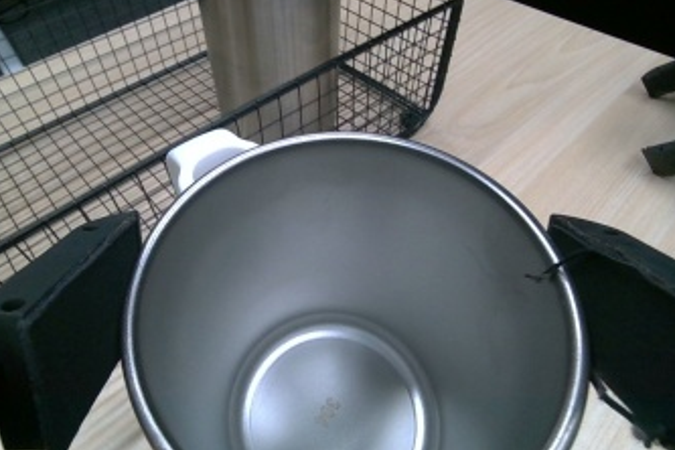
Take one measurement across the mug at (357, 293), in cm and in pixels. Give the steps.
Actual span ≈ 8.3 cm
Endpoints: (130, 293), (572, 293)
Span in the image = 572 - 130 = 442 px
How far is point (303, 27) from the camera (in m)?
0.248
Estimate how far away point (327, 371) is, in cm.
11.6
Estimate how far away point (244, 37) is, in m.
0.252
